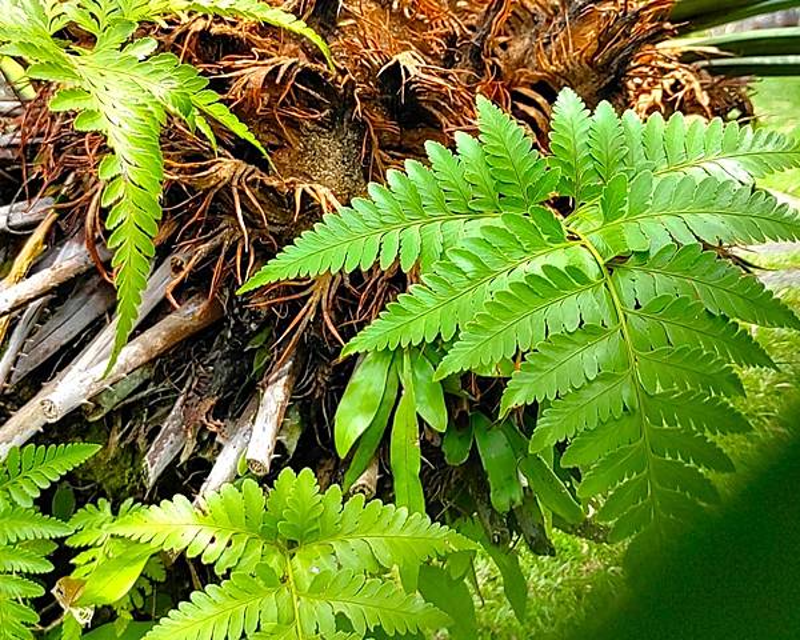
Find which of the fern stem at (631, 358) and the bare branch at (271, 416) lies farther from the camera. Answer in JSON.
Answer: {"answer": "bare branch"}
Camera-to-spot at pixel (735, 224) range? Give it in cm. Answer in JSON.
Answer: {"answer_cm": 86.9}
Along the viewing direction, how far away is the green fern frond at (376, 230)? Give it in cm. Answer in JSON.
Answer: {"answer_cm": 92.6}
Camera-wise, the spot at pixel (739, 284) or the wooden stick at (144, 310), which is closer? Answer in JSON.
Answer: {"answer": "spot at pixel (739, 284)"}
depth of the spot at pixel (623, 42)
Give it in cm. Answer in JSON.
Answer: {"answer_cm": 113.7}
How far off is the wooden stick at (144, 310) from the bare branch at (271, 416)? Give it in cm. Answer in JSON.
Answer: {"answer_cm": 15.2}
Find the real distance, not the image one, between the green fern frond at (376, 230) and the fern stem at (631, 358). Give it in cm. Answer in JSON.
Answer: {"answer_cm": 22.4}
